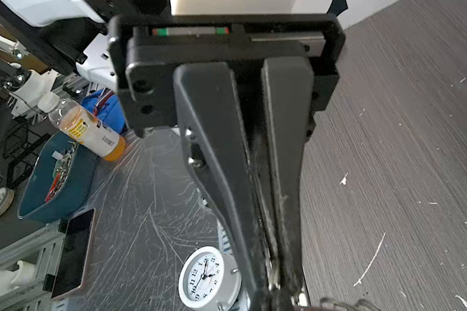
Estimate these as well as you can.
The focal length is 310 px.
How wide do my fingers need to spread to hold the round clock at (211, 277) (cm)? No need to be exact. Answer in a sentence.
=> The estimated width of the round clock at (211, 277) is 9 cm.
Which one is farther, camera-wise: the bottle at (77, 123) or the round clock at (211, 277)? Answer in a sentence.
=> Of the bottle at (77, 123) and the round clock at (211, 277), the camera is farther from the bottle.
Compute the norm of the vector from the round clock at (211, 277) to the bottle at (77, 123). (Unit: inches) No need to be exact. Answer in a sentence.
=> The Euclidean distance from the round clock at (211, 277) to the bottle at (77, 123) measures 18 in.
